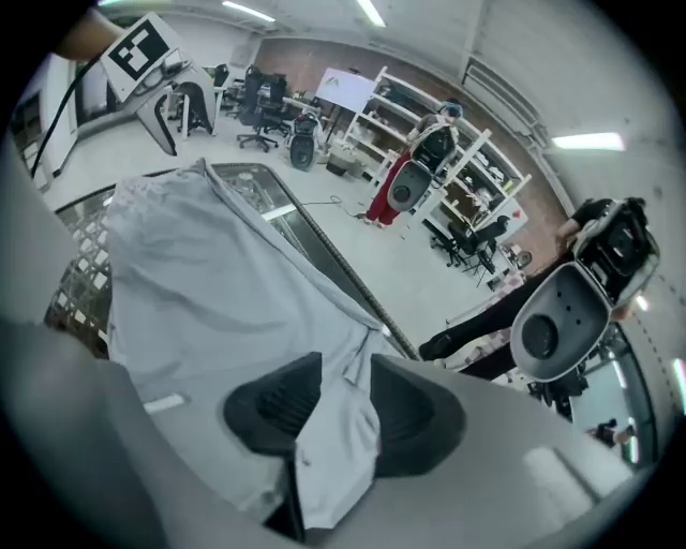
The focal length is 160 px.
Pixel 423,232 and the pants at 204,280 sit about 3.07 meters from each other.
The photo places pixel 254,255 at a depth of 0.20 meters.
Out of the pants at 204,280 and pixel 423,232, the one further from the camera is pixel 423,232.
